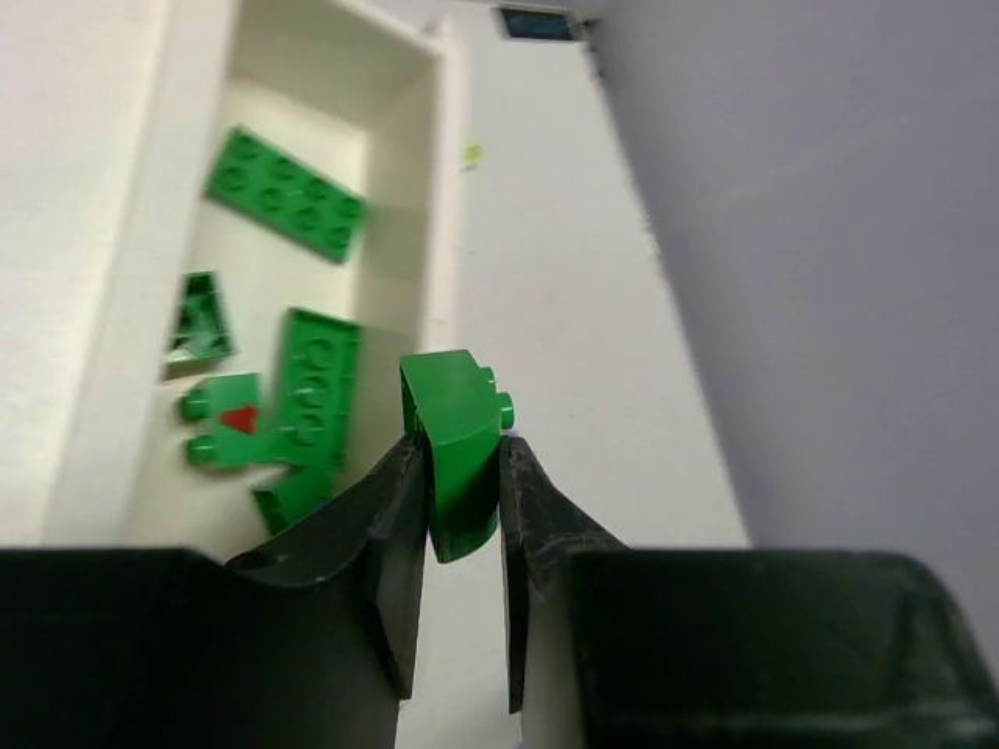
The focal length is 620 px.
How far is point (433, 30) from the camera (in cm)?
24.7
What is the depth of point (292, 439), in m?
0.23
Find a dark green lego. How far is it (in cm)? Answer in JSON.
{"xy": [258, 180], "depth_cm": 25.1}
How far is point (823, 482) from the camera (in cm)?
66.6
